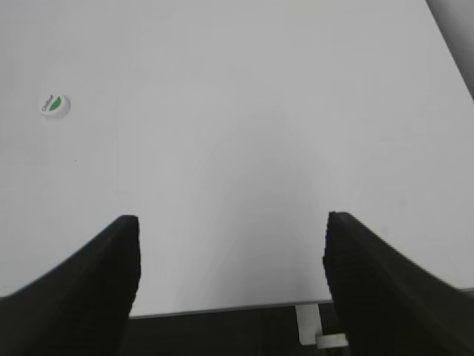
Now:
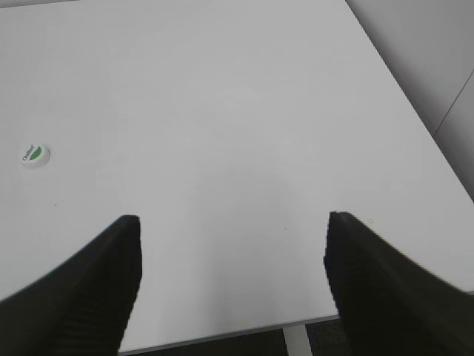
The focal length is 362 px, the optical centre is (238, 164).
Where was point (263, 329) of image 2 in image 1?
[275, 305]
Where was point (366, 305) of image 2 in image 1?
on the gripper
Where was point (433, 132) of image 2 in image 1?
out of view
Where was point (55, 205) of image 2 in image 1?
[74, 160]
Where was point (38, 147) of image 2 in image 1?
[58, 98]
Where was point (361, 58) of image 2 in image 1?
[409, 20]
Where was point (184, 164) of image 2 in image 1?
[206, 127]
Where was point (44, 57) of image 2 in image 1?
out of view
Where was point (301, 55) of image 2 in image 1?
[342, 12]
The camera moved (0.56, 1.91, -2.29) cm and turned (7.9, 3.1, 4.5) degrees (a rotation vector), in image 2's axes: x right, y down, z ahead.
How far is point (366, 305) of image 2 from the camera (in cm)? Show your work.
Match in image 1: it moves with the camera, so can't triangulate
Depth by eye ≈ 9.1 cm
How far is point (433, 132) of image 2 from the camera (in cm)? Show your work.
Match in image 1: out of view, so can't triangulate
Depth by eye ≈ 53.6 cm
